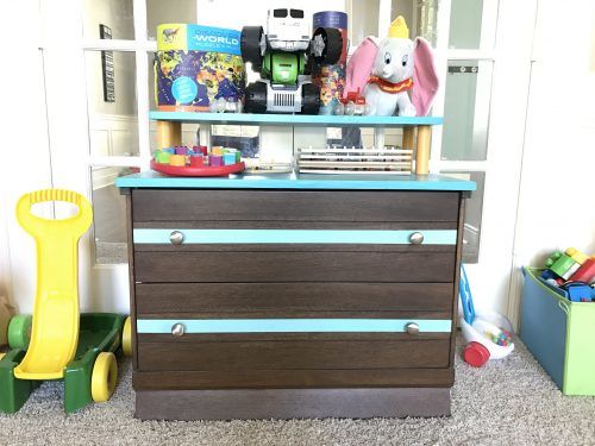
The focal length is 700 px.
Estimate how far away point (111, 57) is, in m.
1.988
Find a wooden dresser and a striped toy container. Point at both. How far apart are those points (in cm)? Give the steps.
Wooden dresser: at (295, 294), depth ≈ 162.1 cm
Striped toy container: at (331, 71), depth ≈ 177.4 cm
Difference in the image plane ≈ 55.6 cm
Depth difference = 177.4 − 162.1 = 15.3 cm
Total distance = √(difference in the image plane² + depth difference²) = √(55.6² + 15.3²) = 57.7 cm
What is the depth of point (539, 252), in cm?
212.3
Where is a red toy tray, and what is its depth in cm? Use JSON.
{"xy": [196, 170], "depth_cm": 156.4}
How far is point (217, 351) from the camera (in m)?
1.637
